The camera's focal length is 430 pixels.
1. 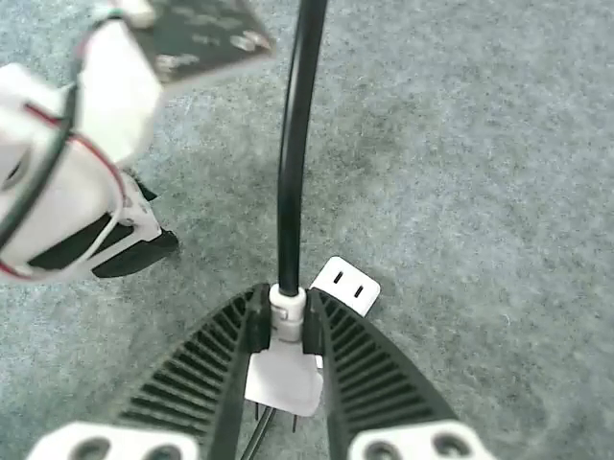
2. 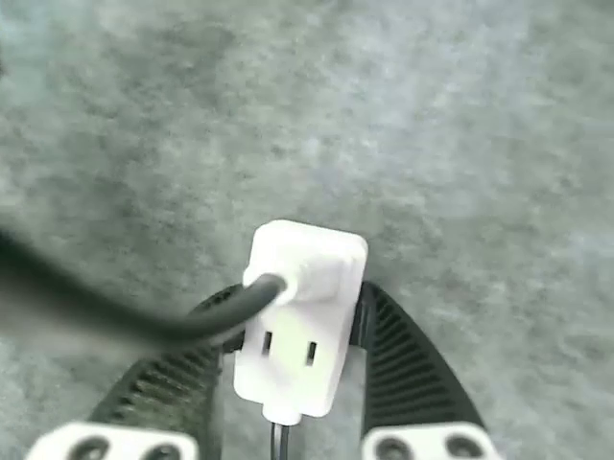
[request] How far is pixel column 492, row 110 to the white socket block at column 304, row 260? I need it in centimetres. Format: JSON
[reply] {"answer_cm": 6.7}
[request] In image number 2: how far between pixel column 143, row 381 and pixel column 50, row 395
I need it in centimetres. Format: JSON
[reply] {"answer_cm": 8.2}
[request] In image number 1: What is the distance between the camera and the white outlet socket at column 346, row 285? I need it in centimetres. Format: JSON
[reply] {"answer_cm": 21.0}
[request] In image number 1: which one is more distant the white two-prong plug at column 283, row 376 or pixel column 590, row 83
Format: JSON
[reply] {"answer": "pixel column 590, row 83"}
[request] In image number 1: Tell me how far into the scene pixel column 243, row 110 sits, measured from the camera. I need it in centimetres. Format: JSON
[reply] {"answer_cm": 25.7}
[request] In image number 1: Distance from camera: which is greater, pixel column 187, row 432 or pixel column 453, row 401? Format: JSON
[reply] {"answer": "pixel column 453, row 401"}
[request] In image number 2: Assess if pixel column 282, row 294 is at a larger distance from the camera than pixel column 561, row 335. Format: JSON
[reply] {"answer": false}
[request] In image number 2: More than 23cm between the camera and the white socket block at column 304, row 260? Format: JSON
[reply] {"answer": false}
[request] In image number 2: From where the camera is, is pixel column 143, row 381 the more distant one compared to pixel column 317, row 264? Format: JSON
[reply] {"answer": false}
